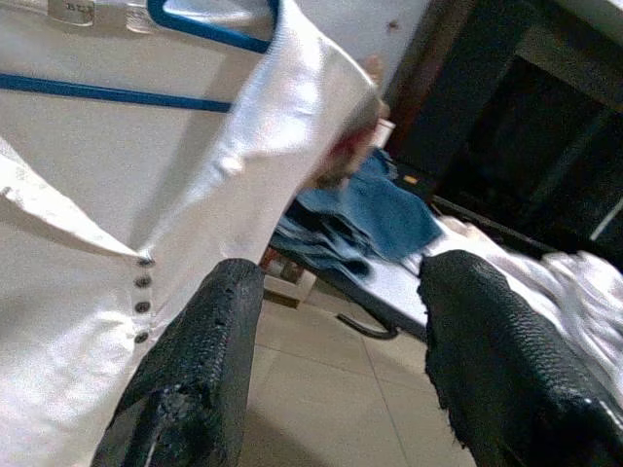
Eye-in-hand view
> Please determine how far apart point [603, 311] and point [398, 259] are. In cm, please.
Approximately 24.2 centimetres
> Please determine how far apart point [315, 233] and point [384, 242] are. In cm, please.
Approximately 12.8 centimetres
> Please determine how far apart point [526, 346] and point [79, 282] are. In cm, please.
Approximately 21.6 centimetres
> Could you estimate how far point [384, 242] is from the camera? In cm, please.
Approximately 55.5 centimetres
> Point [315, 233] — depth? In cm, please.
Approximately 47.3 centimetres
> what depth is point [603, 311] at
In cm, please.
Approximately 44.4 centimetres
